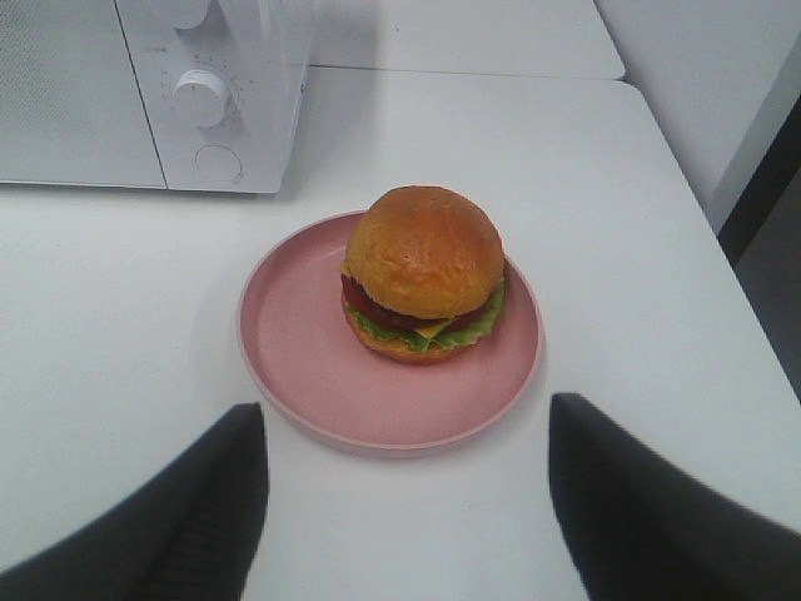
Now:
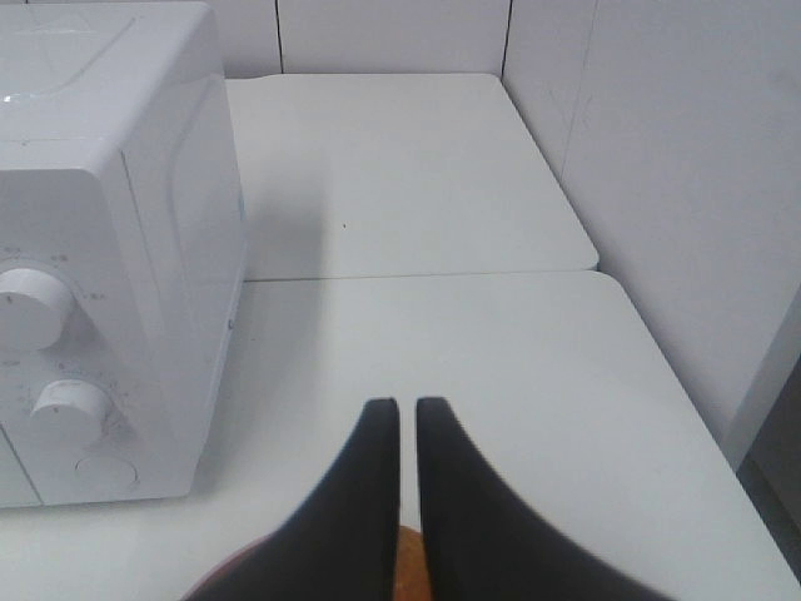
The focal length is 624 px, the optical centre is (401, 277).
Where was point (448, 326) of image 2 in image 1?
[485, 110]
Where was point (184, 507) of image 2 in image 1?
[272, 207]
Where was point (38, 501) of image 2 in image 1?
[164, 184]
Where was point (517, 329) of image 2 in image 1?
[544, 117]
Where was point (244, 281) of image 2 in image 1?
[310, 64]
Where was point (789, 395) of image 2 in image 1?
[764, 163]
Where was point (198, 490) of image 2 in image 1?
[282, 196]
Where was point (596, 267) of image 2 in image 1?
[622, 78]
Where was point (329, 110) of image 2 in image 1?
out of view
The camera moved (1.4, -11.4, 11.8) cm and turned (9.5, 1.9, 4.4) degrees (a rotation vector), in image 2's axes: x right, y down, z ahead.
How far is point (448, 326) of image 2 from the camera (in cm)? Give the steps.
In image 1: (485, 110)
Lens distortion: small
With the camera's turn undone = (485, 110) rotated by (-9.5, -1.9, -4.4) degrees = (453, 213)
Disparity in y = 213 - 326 = -113 px
Pixels from centre = 213 - 277 = -64 px
Depth = (focal length · move down - pixels from centre · move ahead) / disparity = (624 · (-11.4) - (-64) · 11.8) / (-113) = (-7113.6 - (-755.2)) / (-113) = -6358.4 / (-113) = 56.3 cm
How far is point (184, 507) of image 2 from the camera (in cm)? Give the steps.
In image 1: (272, 207)
Lens distortion: small
With the camera's turn undone = (272, 207) rotated by (-9.5, -1.9, -4.4) degrees = (250, 322)
Disparity in y = 322 - 507 = -185 px
Pixels from centre = 322 - 277 = 45 px
Depth = (focal length · move down - pixels from centre · move ahead) / disparity = (624 · (-11.4) - 45 · 11.8) / (-185) = (-7113.6 - 531) / (-185) = -7644.6 / (-185) = 41.3 cm
